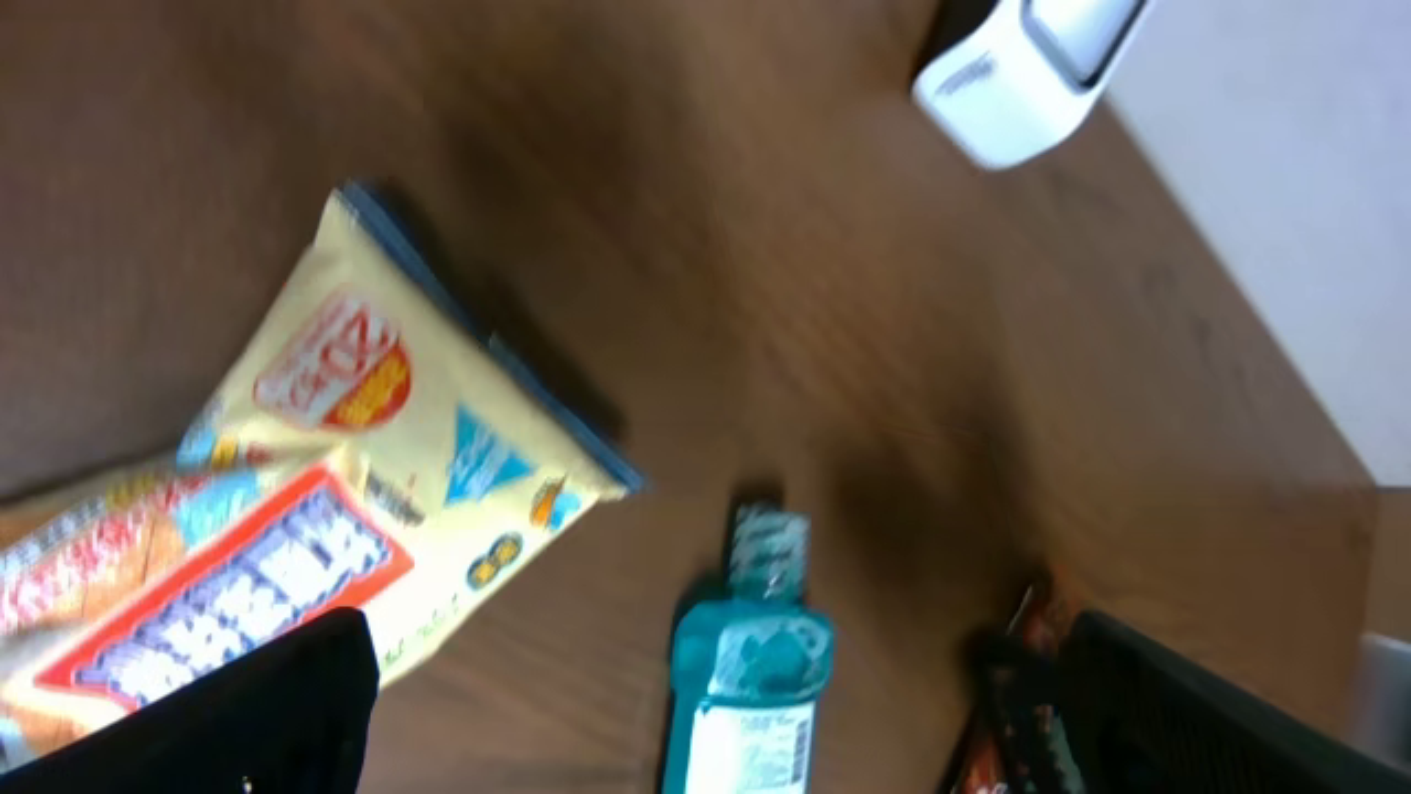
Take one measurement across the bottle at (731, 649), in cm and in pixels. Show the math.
Actual size ≈ 7.0 cm
Edge pixels: (674, 646), (832, 657)
Size in pixels = √((832 − 674)² + (657 − 646)²) = 158 px
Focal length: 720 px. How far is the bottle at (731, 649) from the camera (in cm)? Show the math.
Distance from the camera = focal length × actual size / size in pixels = 720 × 7.0 / 158 = 31.9 cm
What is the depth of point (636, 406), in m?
0.31
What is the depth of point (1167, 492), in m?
0.56
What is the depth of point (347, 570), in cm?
20.0
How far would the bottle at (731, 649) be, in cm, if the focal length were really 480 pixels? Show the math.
Distance from the camera = focal length × actual size / size in pixels = 480 × 7.0 / 158 = 21.3 cm
